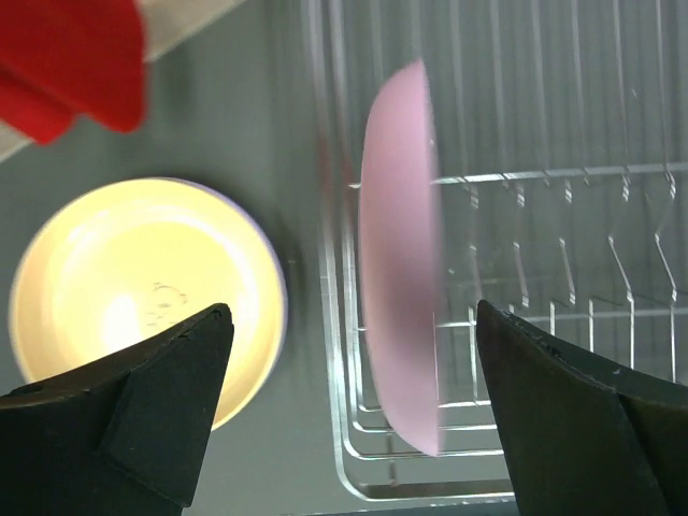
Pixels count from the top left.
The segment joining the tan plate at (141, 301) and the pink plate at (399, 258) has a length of 10.4 in.
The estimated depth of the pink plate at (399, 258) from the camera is 5.9 in.
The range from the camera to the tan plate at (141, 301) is 13.2 in.
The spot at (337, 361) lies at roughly 13.6 in from the camera.
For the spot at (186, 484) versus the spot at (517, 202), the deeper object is the spot at (517, 202).
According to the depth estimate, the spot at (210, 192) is 12.4 in from the camera.
